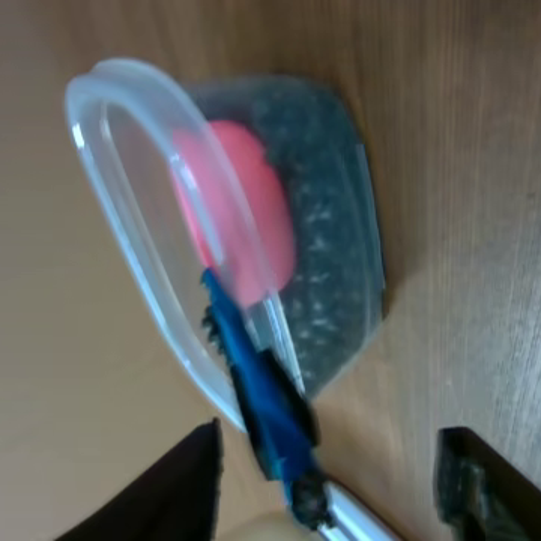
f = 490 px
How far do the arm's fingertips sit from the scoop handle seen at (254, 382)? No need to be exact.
1 inch
